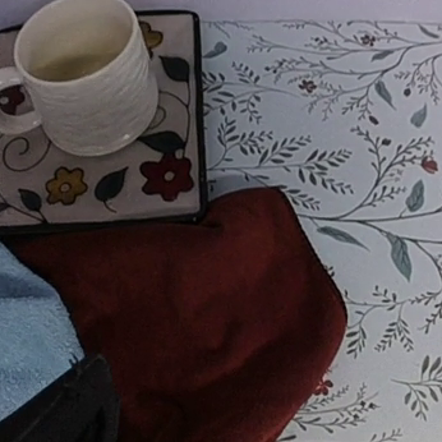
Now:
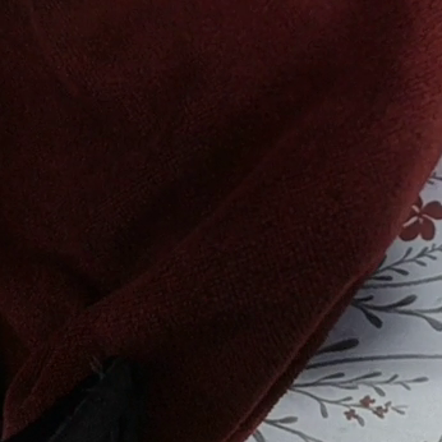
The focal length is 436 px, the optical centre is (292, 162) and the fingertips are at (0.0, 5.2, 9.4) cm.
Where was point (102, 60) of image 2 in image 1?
[199, 316]
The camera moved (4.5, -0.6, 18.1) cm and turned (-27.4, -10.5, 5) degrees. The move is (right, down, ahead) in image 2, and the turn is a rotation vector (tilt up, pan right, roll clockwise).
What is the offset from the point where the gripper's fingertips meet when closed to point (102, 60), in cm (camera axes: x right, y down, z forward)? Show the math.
Match in image 1: (199, 316)
Lens distortion: large, but it mostly cancels out here
Without the rotation = (199, 316) rotated by (27.4, 10.5, -5) degrees = (288, 104)
Parallax in x = 288 - 102 = 186 px
Pixels from centre = 288 - 292 = -4 px
Depth = (focal length · move right - pixels from centre · move ahead) / parallax = (436 · 4.5 - (-4) · 18.1) / 186 = (1962 - (-72.4)) / 186 = 2034.4 / 186 = 10.9 cm
Right of the camera ≈ -5.2 cm
Down from the camera ≈ -2.8 cm
Offset = (right, down, depth) - fingertips = (-5.2, -2.8, 10.9) - (0.0, 5.2, 9.4) = (-5.2, -8.0, 1.5) cm
If I closed now, would that point be between the fingertips? no
